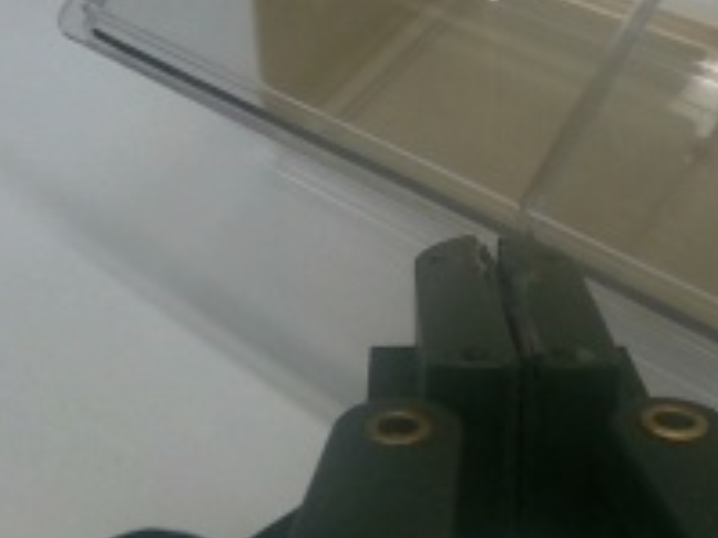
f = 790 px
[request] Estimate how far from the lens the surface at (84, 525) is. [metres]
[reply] The camera is separated from the surface at (84, 525) by 0.212 m.
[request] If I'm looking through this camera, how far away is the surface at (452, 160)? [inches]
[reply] In camera coordinates, the surface at (452, 160) has a depth of 10.6 in.
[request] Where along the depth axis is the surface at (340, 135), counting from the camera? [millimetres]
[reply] The distance from the camera to the surface at (340, 135) is 173 mm.
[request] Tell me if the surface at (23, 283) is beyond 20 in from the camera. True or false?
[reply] false
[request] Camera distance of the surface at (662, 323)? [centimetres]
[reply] The camera sees the surface at (662, 323) at a depth of 13.6 cm.
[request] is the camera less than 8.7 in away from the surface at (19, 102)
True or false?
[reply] false
